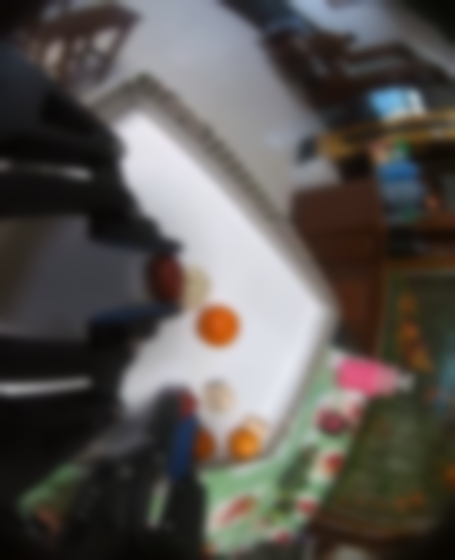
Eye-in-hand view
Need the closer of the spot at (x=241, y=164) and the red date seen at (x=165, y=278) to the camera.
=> The red date seen at (x=165, y=278) is closer.
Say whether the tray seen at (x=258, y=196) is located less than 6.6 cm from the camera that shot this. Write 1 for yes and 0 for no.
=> 0
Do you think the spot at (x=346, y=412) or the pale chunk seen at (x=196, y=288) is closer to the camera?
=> The pale chunk seen at (x=196, y=288) is closest.
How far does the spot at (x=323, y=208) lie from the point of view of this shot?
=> It's about 138.7 cm away.
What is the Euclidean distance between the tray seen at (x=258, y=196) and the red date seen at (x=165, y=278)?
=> That's roughly 9.4 cm.
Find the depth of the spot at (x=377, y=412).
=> Its depth is about 87.0 cm.
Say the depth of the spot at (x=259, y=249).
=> Its depth is about 20.1 cm.
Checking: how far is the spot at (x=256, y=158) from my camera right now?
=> It's about 138.2 cm away.
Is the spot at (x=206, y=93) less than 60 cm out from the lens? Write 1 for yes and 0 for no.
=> 0
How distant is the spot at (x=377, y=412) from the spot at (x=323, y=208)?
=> It comes to 142.1 cm.
